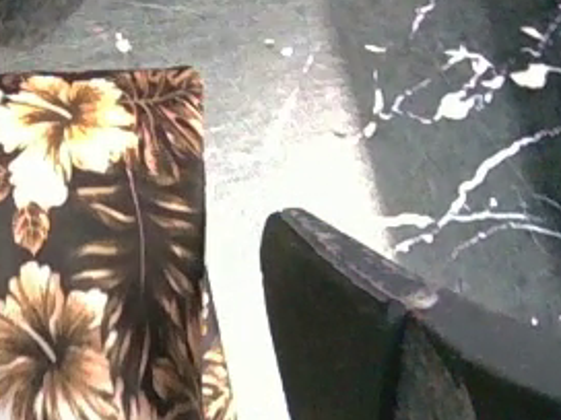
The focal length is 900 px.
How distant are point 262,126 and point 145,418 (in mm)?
85

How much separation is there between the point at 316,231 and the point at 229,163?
0.079 meters

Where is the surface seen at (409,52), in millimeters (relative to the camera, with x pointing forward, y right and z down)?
(227, 30, -38)

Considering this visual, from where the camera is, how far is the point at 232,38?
0.696ft

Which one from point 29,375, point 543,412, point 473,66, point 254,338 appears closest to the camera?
point 543,412

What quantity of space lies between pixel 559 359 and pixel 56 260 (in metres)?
0.083

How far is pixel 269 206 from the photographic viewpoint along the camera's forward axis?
0.701 ft

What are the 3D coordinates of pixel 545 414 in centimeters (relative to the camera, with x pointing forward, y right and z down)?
(7.5, 1.9, 1.5)

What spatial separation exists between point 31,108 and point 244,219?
70 mm

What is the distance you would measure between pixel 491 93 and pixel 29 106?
0.123m

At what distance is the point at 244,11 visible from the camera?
213 millimetres

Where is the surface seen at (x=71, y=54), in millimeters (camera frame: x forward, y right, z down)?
(199, -47, -35)

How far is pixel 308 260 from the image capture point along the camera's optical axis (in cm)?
13.0

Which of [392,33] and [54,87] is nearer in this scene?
[54,87]

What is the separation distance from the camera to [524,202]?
236 millimetres

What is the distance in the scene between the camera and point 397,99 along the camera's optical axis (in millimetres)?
226

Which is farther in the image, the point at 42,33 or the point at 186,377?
the point at 186,377

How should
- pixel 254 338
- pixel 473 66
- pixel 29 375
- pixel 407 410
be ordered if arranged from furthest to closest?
pixel 473 66 → pixel 254 338 → pixel 29 375 → pixel 407 410

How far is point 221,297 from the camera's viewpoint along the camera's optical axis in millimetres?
209

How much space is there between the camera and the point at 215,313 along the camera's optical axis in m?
0.206

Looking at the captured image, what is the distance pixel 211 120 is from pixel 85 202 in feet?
0.212

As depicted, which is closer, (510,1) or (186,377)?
(186,377)

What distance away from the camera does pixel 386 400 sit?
0.104 meters
